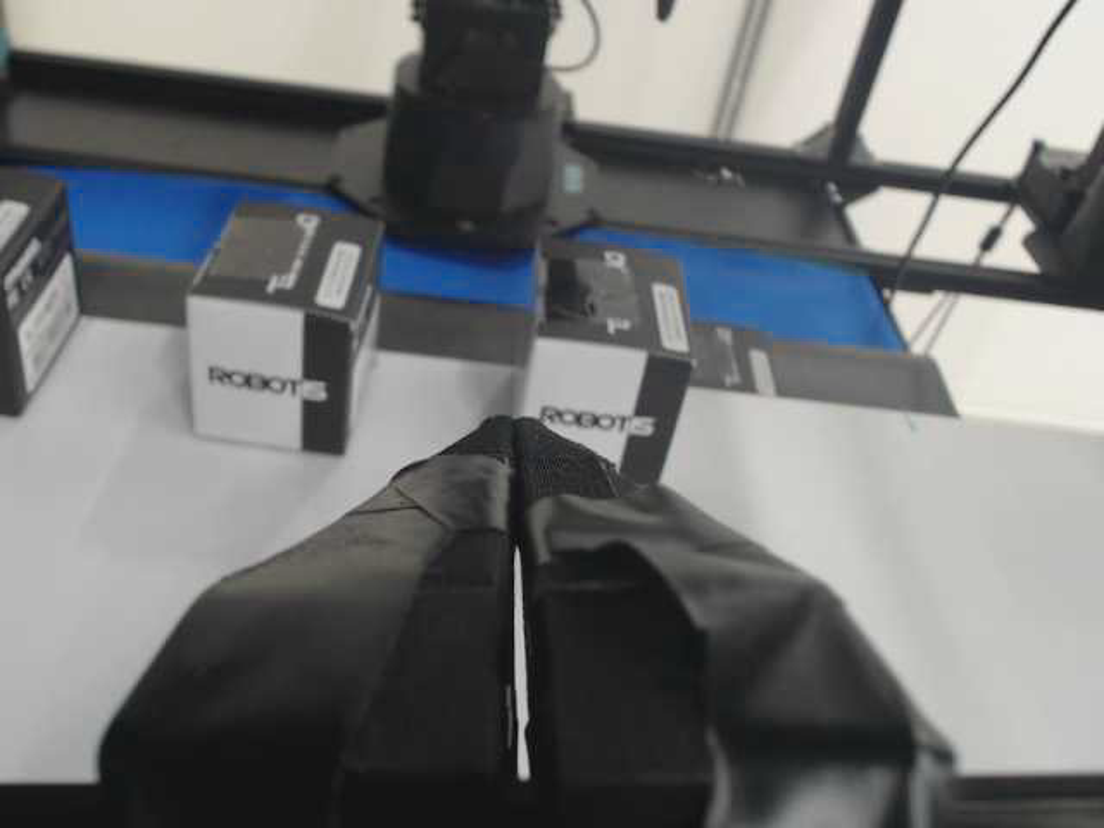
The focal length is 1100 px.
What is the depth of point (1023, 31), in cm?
161.7
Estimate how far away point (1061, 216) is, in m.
0.883
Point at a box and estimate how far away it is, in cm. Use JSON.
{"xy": [282, 301], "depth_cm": 31.9}
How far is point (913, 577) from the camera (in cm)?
34.8
